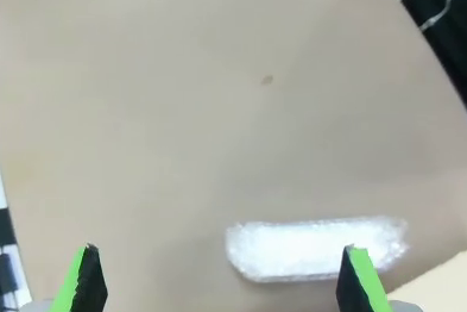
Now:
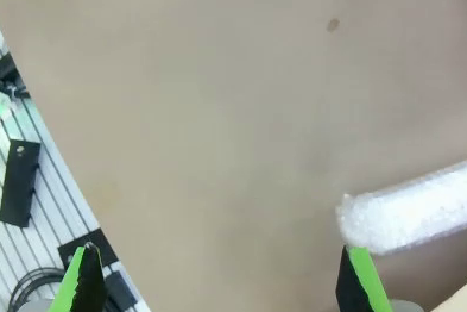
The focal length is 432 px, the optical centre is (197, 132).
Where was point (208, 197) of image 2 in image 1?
[116, 196]
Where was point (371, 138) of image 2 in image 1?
[276, 183]
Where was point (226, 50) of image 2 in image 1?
[169, 74]
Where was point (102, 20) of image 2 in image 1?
[70, 18]
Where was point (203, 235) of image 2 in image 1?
[102, 229]
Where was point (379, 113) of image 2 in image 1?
[289, 163]
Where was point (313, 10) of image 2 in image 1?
[255, 60]
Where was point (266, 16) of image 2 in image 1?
[213, 55]
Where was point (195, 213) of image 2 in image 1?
[100, 208]
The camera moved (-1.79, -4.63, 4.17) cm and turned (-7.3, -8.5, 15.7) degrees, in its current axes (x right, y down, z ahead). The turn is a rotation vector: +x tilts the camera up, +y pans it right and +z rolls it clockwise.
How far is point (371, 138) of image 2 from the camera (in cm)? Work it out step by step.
Match in image 1: (276, 183)
Lens distortion: too large to triangulate
Depth by eye ≈ 44.0 cm
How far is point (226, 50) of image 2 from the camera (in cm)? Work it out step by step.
Match in image 1: (169, 74)
Lens distortion: small
With the camera's turn undone = (169, 74) rotated by (7.3, 8.5, -15.7) degrees = (210, 19)
Shift in y = 19 - 50 = -31 px
Pixels from centre = 19 - 132 = -113 px
Depth = (focal length × move down - pixels from centre × move ahead) / shift = (432 × (-4.63) - (-113) × 4.17) / (-31) = (-2000.16 - (-471.21)) / (-31) = -1528.95 / (-31) = 49.3 cm
